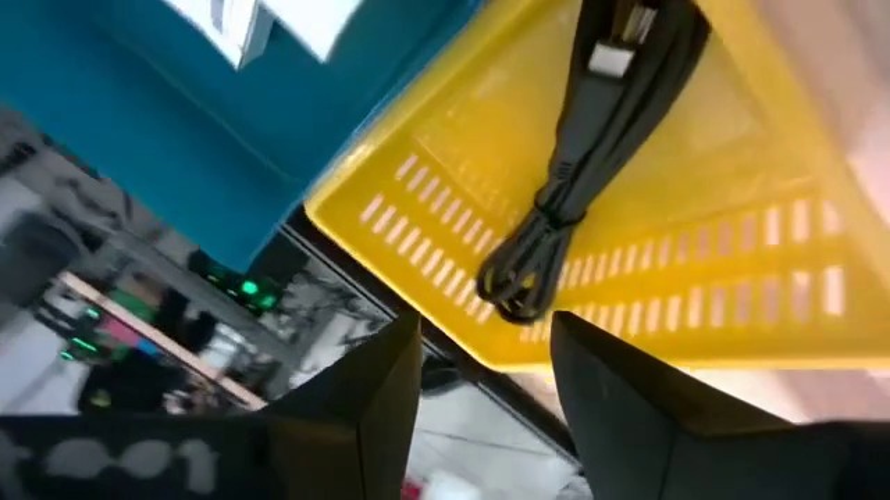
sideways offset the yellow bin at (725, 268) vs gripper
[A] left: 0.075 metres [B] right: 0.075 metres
B
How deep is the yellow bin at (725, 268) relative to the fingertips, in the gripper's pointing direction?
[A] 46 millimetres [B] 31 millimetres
B
